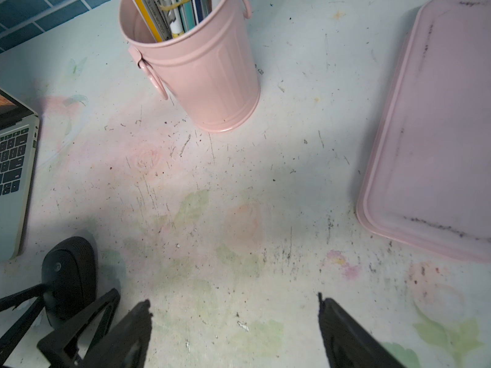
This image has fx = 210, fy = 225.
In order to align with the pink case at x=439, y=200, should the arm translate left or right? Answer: right
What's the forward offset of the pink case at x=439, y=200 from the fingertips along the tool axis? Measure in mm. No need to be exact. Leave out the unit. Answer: 70
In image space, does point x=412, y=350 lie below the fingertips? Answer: yes
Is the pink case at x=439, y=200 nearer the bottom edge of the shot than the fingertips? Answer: no
